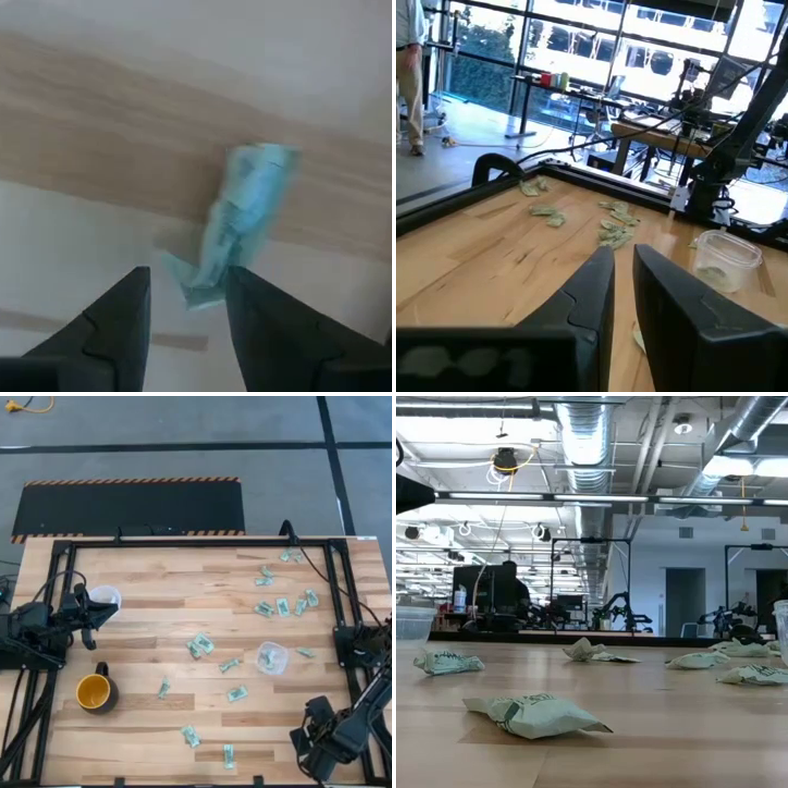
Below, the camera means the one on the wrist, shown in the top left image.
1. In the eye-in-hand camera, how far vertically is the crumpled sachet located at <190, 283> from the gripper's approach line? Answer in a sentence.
That's 0.005m down, gripper frame.
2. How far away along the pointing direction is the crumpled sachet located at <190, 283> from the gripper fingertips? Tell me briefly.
Roughly 0.007m ahead of the tips.
